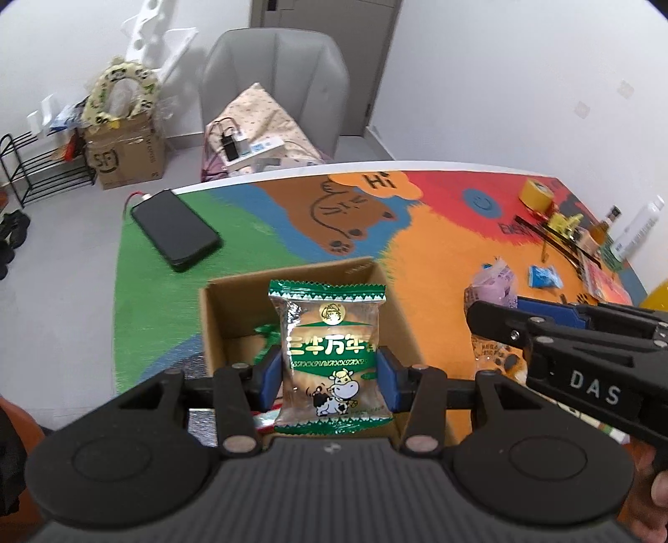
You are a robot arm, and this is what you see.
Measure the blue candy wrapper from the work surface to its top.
Approx. 0.031 m

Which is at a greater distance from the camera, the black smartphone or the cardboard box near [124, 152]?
The cardboard box

